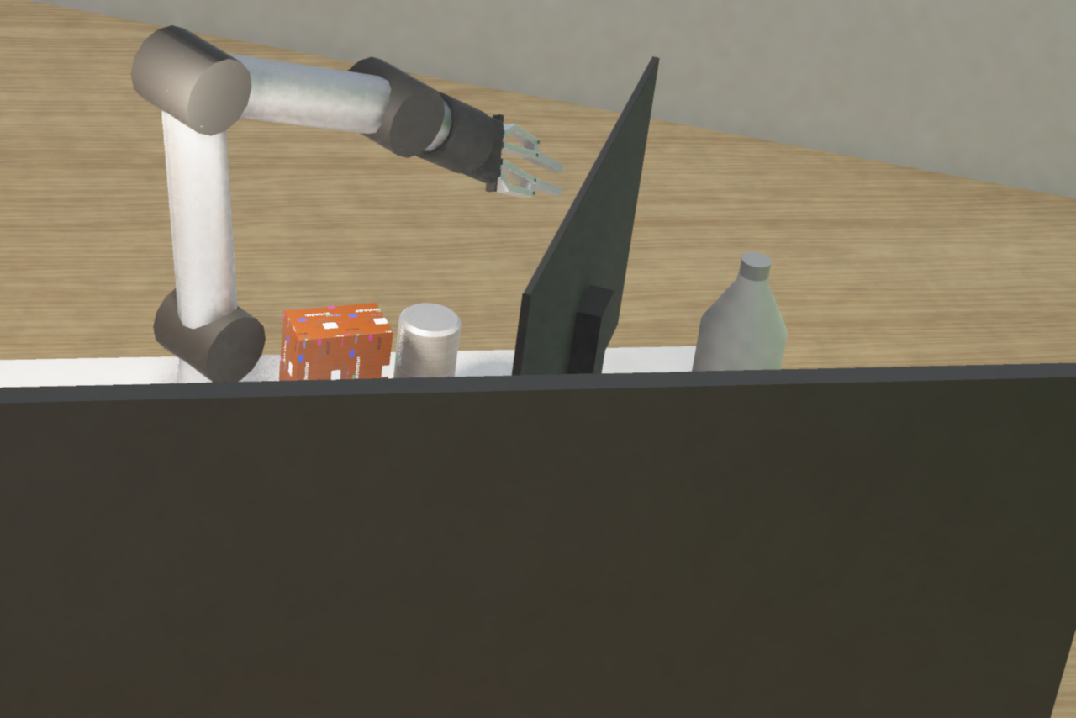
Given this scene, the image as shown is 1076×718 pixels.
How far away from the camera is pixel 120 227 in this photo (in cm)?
467.3

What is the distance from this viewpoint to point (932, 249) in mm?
4964

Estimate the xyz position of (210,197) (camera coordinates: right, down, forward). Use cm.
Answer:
(-31.9, -15.8, 252.5)

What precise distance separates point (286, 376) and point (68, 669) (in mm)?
785

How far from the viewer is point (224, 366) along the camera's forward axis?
2.634m

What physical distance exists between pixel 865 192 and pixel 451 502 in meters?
3.330

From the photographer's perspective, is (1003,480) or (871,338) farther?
(871,338)

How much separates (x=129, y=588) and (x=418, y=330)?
888 millimetres

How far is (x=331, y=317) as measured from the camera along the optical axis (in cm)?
264.6

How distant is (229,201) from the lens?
2.553 metres

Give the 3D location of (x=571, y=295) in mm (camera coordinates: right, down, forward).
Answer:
(31, -60, 2443)

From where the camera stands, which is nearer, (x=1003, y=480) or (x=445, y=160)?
(x=1003, y=480)

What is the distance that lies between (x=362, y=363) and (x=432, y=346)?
11.5 cm

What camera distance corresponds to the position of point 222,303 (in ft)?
8.557

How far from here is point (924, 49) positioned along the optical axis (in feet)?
16.774

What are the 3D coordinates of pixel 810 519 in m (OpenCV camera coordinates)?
(0.209, 0.123, 1.990)

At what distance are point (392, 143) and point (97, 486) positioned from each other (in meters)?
0.916

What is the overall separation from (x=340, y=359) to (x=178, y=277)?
184mm

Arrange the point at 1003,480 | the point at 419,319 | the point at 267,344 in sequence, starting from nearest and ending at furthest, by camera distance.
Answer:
the point at 1003,480 < the point at 419,319 < the point at 267,344

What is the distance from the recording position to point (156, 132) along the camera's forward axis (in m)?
4.996

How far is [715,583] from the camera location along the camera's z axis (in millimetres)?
2005

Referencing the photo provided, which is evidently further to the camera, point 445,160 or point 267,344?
point 267,344

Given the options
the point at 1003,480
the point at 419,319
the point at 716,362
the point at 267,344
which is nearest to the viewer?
the point at 1003,480
